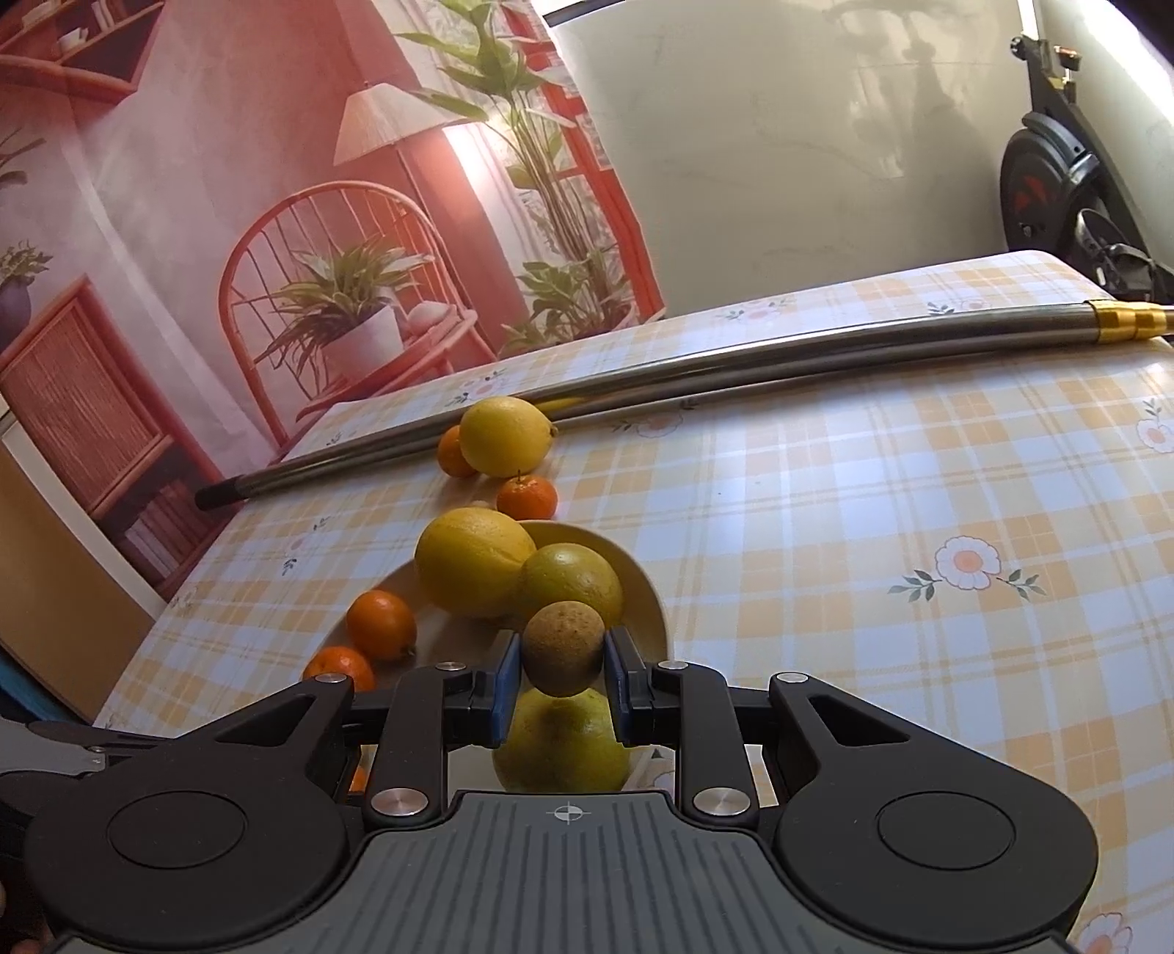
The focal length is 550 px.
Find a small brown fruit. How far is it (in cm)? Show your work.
Position in the image: (563, 646)
Edges: (553, 696), (569, 600)
Apparent size = sqrt((569 - 553)^2 + (696 - 600)^2) = 97 px
Physical size: about 2.5 cm
Depth = focal length * physical size / apparent size = 550 * 2.5 / 97 = 14.2 cm
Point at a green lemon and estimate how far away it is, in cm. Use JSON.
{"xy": [562, 742], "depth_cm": 15.5}
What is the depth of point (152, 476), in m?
0.644
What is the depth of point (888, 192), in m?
1.008
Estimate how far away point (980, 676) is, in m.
0.149
